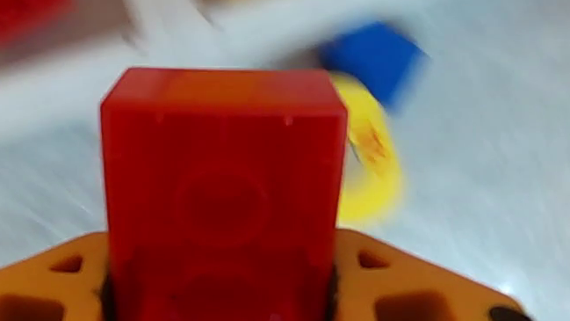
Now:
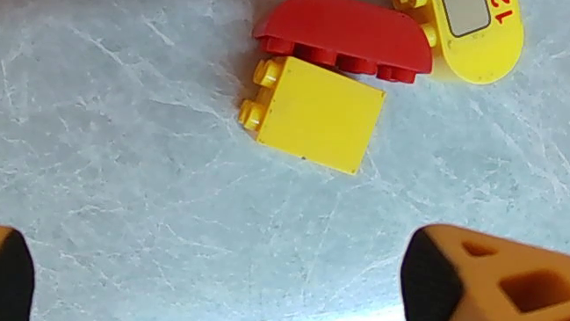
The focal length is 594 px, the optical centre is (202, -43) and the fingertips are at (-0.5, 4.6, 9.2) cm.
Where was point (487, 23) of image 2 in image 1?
[363, 176]
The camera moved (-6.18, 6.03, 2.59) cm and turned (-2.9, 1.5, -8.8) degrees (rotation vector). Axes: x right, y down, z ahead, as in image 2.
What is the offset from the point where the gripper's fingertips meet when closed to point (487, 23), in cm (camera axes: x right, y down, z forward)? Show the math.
Same point in image 1: (363, 176)
Lens distortion: too large to triangulate
Estimated depth ≈ 20.2 cm
Right of the camera ≈ 10.7 cm
Down from the camera ≈ 2.5 cm
From the fingertips = (right, down, depth) − fingertips = (10.7, 2.5, 20.2) − (-0.5, 4.6, 9.2) = (11.2, -2.1, 11.0) cm
Would the fingertips close on that exact spot? no
